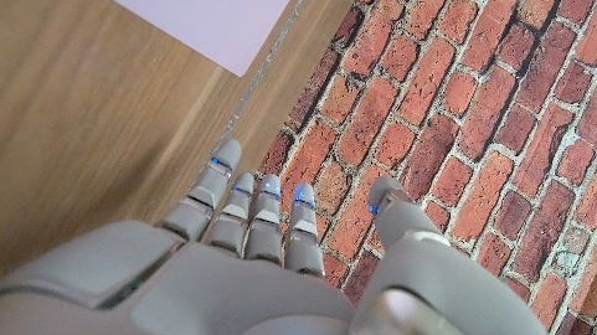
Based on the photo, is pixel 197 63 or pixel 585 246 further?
pixel 585 246

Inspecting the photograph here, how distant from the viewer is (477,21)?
2.034 ft

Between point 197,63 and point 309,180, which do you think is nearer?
point 197,63

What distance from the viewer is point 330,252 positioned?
54.7 cm

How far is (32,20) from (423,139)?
1.941 feet

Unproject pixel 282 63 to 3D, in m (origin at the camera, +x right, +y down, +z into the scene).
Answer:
(-0.020, -0.117, 0.358)

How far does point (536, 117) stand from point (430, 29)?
0.281m

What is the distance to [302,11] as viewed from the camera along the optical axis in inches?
13.07

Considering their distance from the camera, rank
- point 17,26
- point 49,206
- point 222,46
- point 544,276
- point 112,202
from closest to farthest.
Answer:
point 17,26
point 49,206
point 112,202
point 222,46
point 544,276

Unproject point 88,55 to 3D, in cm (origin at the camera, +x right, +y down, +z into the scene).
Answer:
(-8.3, -4.1, 11.6)

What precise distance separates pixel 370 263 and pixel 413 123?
0.280 meters

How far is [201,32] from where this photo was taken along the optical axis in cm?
17.7

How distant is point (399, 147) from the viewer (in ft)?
1.882

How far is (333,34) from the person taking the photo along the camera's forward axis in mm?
570

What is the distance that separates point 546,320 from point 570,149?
1.082 feet

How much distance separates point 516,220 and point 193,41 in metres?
0.662

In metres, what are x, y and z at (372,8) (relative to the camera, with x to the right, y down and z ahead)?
(0.159, -0.309, 0.622)

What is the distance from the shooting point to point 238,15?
0.682ft

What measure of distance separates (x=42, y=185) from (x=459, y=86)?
670 millimetres

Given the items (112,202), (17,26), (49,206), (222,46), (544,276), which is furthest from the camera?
(544,276)

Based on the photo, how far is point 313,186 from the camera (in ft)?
1.842

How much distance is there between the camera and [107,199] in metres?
0.169
